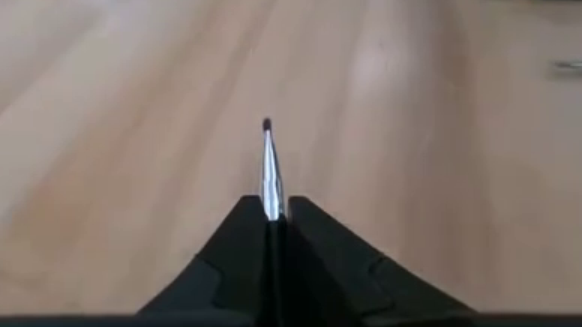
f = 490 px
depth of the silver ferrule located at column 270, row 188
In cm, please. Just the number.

11.3

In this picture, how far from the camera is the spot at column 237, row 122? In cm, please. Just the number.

13.1

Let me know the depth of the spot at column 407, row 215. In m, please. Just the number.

0.124

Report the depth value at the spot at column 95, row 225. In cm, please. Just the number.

9.6

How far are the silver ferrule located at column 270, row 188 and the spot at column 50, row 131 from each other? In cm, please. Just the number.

5.5

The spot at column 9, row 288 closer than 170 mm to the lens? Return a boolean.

true

